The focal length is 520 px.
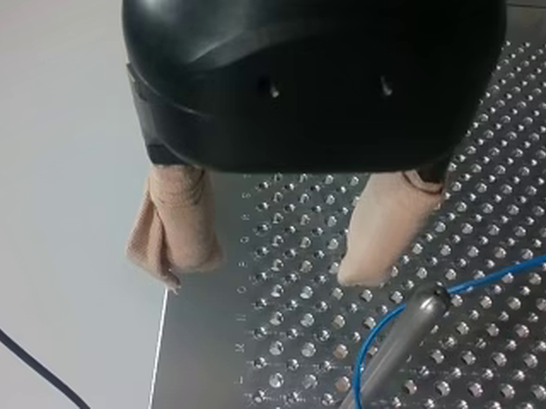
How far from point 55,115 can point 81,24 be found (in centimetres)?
13.4

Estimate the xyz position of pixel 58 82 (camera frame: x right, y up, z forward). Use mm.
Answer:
(-193, 110, 465)

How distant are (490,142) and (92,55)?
1.207 ft

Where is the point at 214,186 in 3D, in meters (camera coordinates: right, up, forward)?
(-0.045, 0.014, 0.397)

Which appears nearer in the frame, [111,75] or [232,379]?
[232,379]

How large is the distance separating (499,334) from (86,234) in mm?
289

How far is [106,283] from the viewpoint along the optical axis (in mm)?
344

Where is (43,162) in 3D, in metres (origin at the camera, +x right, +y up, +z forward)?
(-0.181, 0.033, 0.406)

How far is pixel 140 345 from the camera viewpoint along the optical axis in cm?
31.8

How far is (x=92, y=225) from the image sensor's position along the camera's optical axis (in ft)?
1.220

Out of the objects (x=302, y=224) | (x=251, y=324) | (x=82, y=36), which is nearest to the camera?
(x=251, y=324)

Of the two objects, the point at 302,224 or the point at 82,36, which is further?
the point at 82,36

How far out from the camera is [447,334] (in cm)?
33.8

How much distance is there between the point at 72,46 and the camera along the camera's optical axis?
0.498 m

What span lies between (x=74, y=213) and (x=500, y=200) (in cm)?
32.5

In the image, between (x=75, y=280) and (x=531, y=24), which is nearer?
(x=75, y=280)

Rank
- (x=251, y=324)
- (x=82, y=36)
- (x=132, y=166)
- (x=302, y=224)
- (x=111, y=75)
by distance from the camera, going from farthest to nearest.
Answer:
(x=82, y=36) > (x=111, y=75) > (x=132, y=166) > (x=302, y=224) > (x=251, y=324)

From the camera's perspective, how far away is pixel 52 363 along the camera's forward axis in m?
0.307

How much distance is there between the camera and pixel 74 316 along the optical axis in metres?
0.328

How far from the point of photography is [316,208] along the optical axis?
392 millimetres

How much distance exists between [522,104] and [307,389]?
1.111 feet

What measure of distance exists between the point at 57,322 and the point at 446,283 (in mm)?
259

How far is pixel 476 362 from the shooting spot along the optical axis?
0.328 meters
